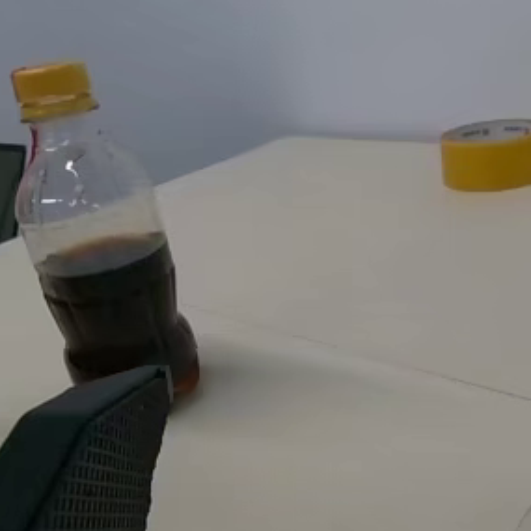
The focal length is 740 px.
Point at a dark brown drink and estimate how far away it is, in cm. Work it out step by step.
Location: (105, 285)
Edges: (65, 337), (175, 306)
Apparent size = sqrt((175 - 65)**2 + (337 - 306)**2) = 114 px
Physical size ~ 5.0 cm
Distance = focal length * physical size / apparent size = 740 * 5.0 / 114 = 32.5 cm
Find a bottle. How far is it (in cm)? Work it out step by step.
Location: (88, 220)
Edges: (29, 250), (159, 216)
Apparent size = sqrt((159 - 29)**2 + (250 - 216)**2) = 134 px
Physical size ~ 5.7 cm
Distance = focal length * physical size / apparent size = 740 * 5.7 / 134 = 31.5 cm
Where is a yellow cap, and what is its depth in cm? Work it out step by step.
Location: (51, 90)
Edges: (15, 96), (90, 83)
Apparent size = sqrt((90 - 15)**2 + (96 - 83)**2) = 76 px
Physical size ~ 3.1 cm
Distance = focal length * physical size / apparent size = 740 * 3.1 / 76 = 30.2 cm
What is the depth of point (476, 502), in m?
0.257
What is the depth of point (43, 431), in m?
0.073
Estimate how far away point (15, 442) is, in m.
0.072
